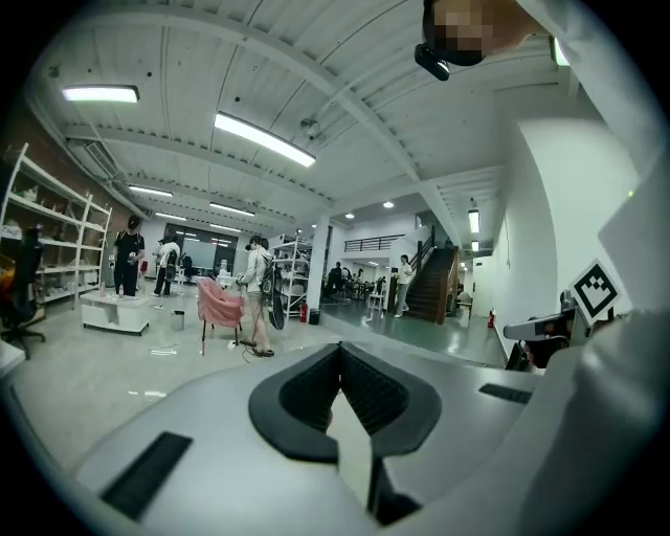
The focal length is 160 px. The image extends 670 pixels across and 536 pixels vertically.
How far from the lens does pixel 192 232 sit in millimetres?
3964

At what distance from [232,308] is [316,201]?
264.4cm

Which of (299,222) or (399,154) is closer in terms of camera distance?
(399,154)

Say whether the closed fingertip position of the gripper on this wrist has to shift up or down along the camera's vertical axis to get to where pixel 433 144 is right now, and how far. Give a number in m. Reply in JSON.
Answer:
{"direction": "up", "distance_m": 1.580}

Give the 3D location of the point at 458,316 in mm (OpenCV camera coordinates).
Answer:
(3728, 1574, 4047)

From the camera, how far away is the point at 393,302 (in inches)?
167.27

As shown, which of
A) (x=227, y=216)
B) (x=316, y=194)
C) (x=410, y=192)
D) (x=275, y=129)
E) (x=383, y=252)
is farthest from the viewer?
(x=383, y=252)

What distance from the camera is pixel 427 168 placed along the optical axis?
195.3 cm

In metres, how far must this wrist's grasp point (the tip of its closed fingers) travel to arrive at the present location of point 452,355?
2.331

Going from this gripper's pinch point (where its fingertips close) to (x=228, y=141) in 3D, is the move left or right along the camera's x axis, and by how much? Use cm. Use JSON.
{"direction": "left", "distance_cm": 161.6}

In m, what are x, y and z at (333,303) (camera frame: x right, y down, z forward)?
(-0.113, 1.194, 4.950)

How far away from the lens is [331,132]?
1625mm

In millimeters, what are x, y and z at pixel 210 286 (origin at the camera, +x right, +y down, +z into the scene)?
(-1924, 315, 2028)

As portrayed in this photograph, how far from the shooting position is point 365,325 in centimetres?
287.0

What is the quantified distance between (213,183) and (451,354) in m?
5.471

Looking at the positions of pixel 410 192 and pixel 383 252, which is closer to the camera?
pixel 410 192

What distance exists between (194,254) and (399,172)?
591.2 centimetres

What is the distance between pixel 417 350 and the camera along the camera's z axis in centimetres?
187.7

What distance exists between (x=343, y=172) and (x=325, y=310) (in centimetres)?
302.7

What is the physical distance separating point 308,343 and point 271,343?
22.82 inches

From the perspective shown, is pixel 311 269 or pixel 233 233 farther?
pixel 233 233

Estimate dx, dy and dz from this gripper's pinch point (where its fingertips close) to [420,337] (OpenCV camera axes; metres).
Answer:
(1.354, 1.125, 2.167)

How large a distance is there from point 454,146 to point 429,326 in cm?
324.9

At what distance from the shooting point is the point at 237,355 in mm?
1626

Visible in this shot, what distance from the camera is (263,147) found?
1.900 meters

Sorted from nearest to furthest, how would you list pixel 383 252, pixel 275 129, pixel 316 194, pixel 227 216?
pixel 275 129, pixel 316 194, pixel 227 216, pixel 383 252

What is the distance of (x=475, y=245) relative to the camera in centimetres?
387.7
